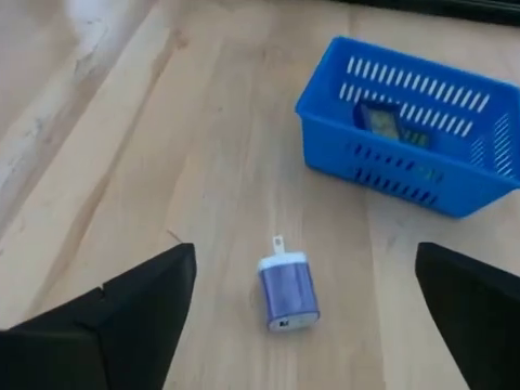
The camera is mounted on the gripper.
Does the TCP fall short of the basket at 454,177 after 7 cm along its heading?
Yes

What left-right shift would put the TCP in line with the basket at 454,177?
Estimate: 10.3 cm to the right.

